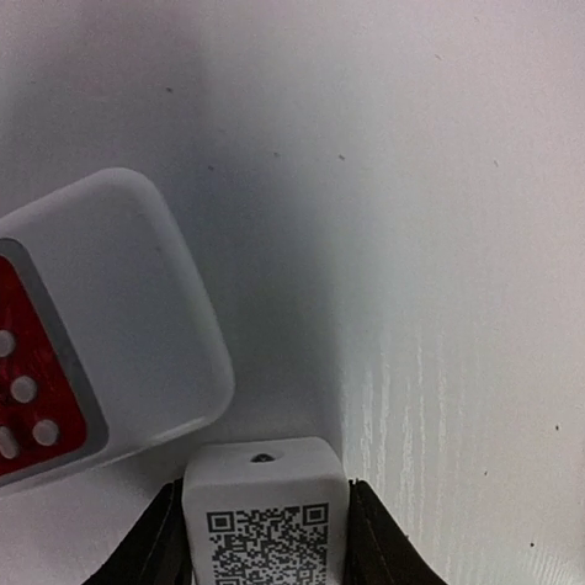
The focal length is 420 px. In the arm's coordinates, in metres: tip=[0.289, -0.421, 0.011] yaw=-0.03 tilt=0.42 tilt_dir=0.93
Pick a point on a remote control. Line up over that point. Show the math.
Remote control: pixel (117, 308)
Spot straight below the gripper: (264, 505)
Gap right in the image: about -0.030 m
Gap up in the image: about 0.050 m
Image right, in the arm's axes = (cos(yaw), sin(yaw)) = (cos(-0.03), sin(-0.03)) = (1.000, -0.030)
Image up, in the arm's axes = (-sin(yaw), cos(yaw)) = (0.030, 1.000)
Move = gap right * image right + gap up * image up = -0.030 * (1.000, -0.030) + 0.050 * (0.030, 1.000) = (-0.028, 0.051) m
New position = tip + move = (0.289, -0.421) + (-0.028, 0.051) = (0.261, -0.370) m
Length of the move = sqrt((-0.028)^2 + 0.051^2) = 0.058 m
Lined up before moving (within 0.02 m)? 0.058 >= 0.02, so no
